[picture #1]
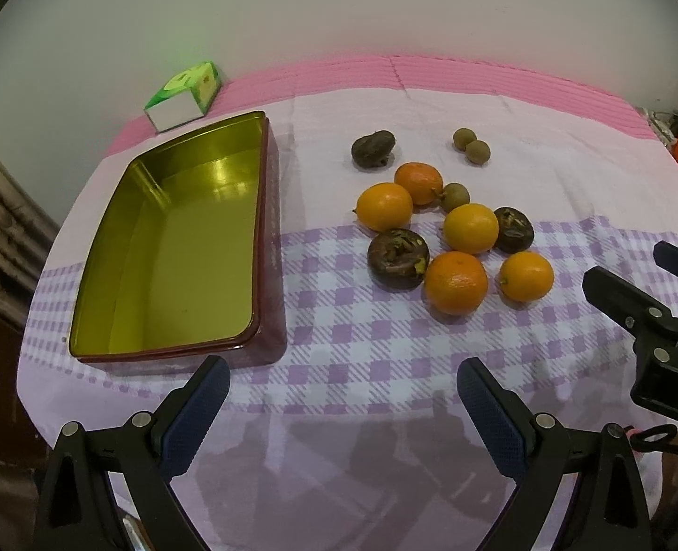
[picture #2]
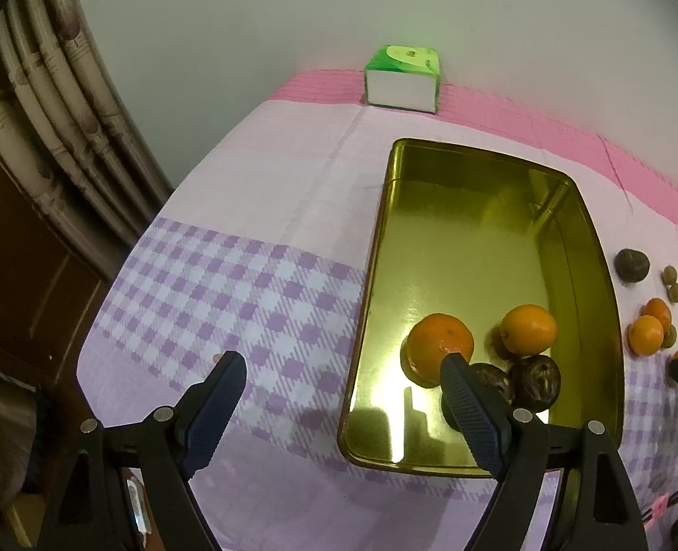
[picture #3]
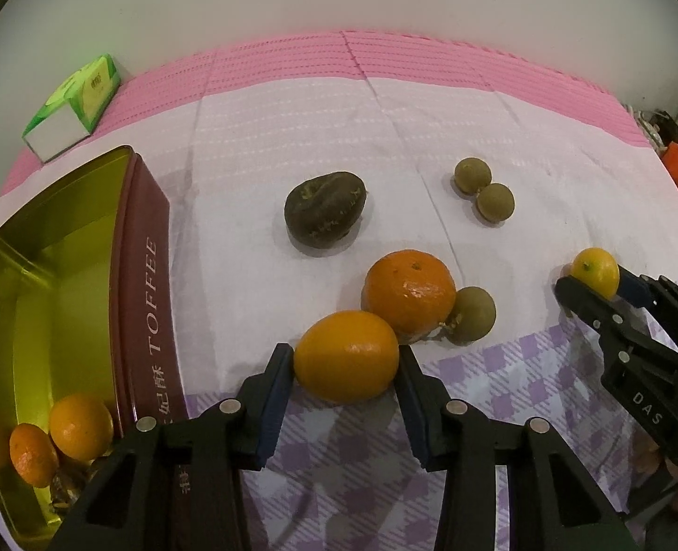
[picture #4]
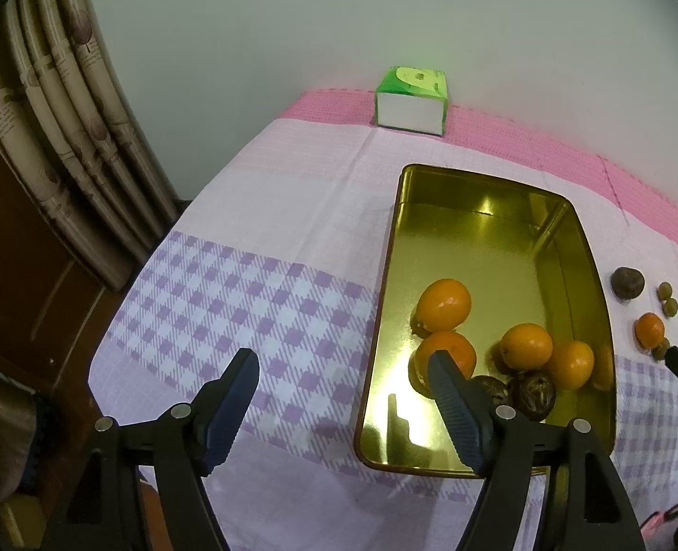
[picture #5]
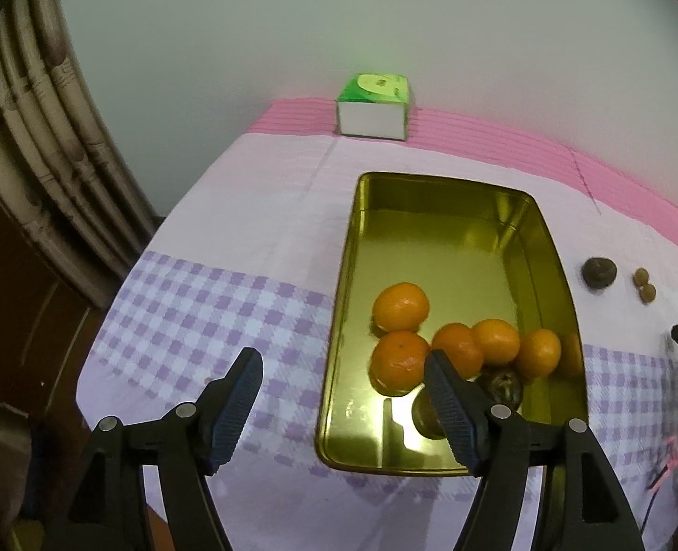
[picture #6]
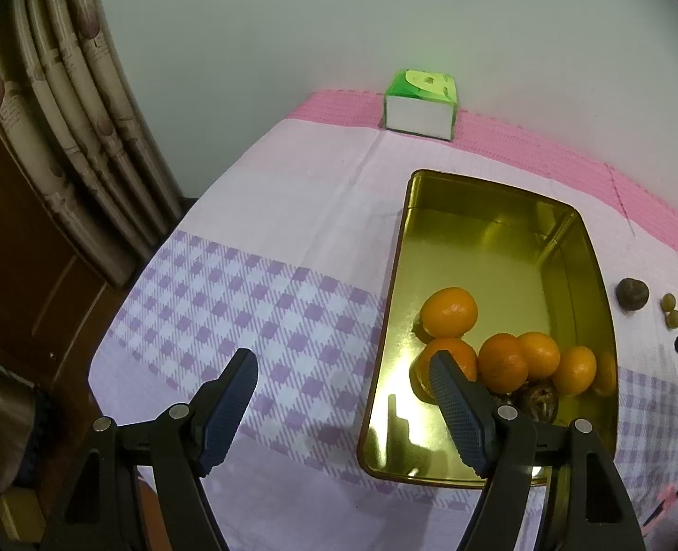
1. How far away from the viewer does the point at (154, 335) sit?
21.6 cm
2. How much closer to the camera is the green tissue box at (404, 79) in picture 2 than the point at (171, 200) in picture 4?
65.7 cm
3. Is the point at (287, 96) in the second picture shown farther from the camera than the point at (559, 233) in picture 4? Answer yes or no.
Yes
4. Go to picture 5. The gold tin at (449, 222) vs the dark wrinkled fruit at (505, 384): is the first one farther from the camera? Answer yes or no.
Yes
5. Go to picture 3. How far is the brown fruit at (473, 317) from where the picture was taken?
11.6 cm
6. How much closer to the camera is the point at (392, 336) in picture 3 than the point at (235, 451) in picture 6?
5.9 cm
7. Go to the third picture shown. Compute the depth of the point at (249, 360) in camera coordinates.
12.5 cm
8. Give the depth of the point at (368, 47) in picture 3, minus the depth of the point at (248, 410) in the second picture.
8.9 cm
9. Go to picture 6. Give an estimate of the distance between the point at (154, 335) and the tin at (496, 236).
33.1 cm
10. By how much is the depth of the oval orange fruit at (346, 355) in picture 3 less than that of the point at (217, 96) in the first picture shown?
30.9 cm
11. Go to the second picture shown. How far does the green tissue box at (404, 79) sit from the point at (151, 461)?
40.5 cm
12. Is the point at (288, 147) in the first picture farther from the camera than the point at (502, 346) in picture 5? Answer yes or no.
Yes
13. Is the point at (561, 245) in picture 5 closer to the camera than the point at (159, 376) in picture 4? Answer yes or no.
No
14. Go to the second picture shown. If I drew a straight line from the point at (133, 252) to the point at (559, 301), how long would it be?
40.1 cm
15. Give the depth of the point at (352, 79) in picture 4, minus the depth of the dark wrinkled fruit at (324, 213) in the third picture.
30.8 cm
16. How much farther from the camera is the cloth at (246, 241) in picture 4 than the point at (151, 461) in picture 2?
21.5 cm
